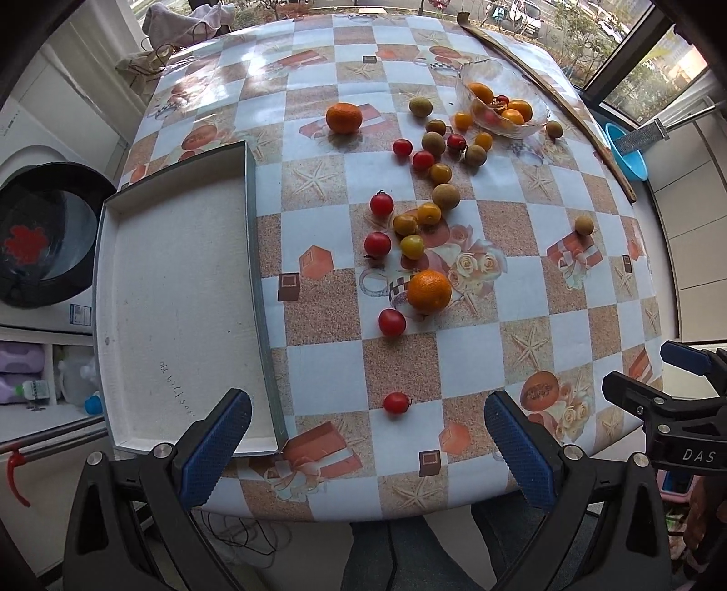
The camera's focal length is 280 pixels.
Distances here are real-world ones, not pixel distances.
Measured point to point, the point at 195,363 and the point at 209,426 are 186 mm apart.
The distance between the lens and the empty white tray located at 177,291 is 234 mm.
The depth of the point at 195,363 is 227 mm.
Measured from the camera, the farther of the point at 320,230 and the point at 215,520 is the point at 215,520.
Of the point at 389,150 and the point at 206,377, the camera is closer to the point at 206,377.
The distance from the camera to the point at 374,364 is 240 mm.
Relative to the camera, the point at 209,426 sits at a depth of 78 mm.
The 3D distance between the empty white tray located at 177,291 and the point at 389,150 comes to 263 mm.
